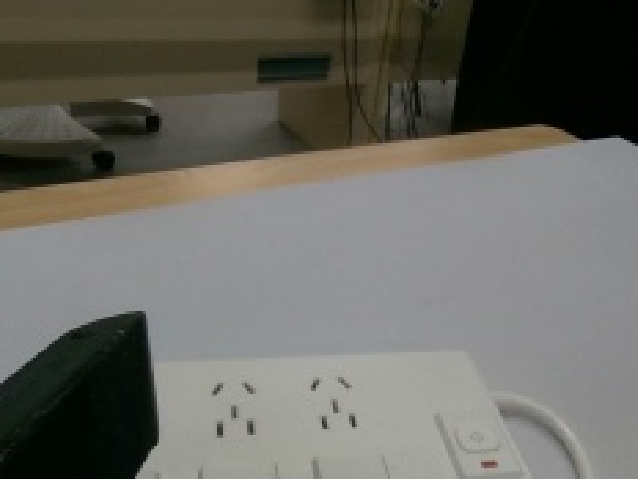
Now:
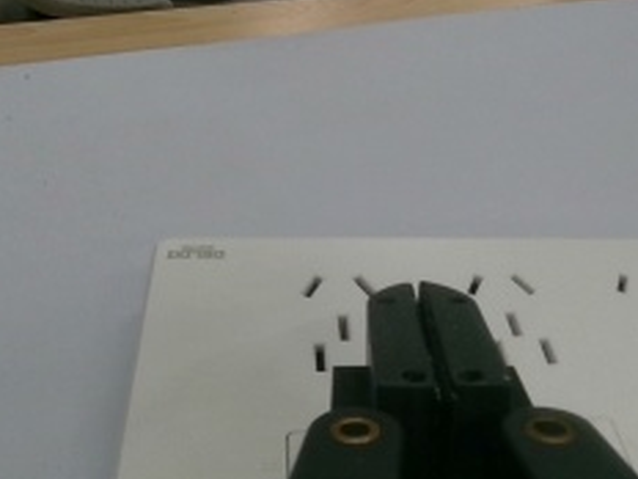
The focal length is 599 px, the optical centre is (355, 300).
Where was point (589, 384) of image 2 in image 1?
[270, 445]
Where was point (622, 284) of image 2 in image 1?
[315, 385]
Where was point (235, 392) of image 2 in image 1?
hidden
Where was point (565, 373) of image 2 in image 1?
[257, 439]
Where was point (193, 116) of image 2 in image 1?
[65, 276]
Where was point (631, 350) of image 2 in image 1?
[304, 425]
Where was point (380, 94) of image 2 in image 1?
[209, 254]
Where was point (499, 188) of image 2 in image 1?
[277, 321]
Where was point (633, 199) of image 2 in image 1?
[372, 324]
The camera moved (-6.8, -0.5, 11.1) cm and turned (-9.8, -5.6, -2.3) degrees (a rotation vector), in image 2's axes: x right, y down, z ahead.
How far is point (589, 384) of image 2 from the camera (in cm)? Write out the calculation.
Same point in image 1: (270, 445)
Lens distortion: small
Without the rotation = (270, 445) rotated by (9.8, 5.6, 2.3) degrees = (327, 337)
Shift in x = 327 - 589 = -262 px
Pixels from centre = 327 - 355 = -28 px
Depth = (focal length × move right - pixels from centre × move ahead) / shift = (599 × (-6.8) - (-28) × 11.1) / (-262) = (-4073.2 - (-310.8)) / (-262) = -3762.4 / (-262) = 14.4 cm
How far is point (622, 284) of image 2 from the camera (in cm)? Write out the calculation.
Same point in image 1: (315, 385)
Lens distortion: small
Without the rotation = (315, 385) rotated by (9.8, 5.6, 2.3) degrees = (373, 281)
Shift in x = 373 - 622 = -249 px
Pixels from centre = 373 - 355 = 18 px
Depth = (focal length × move right - pixels from centre × move ahead) / shift = (599 × (-6.8) - 18 × 11.1) / (-249) = (-4073.2 - 199.8) / (-249) = -4273 / (-249) = 17.2 cm
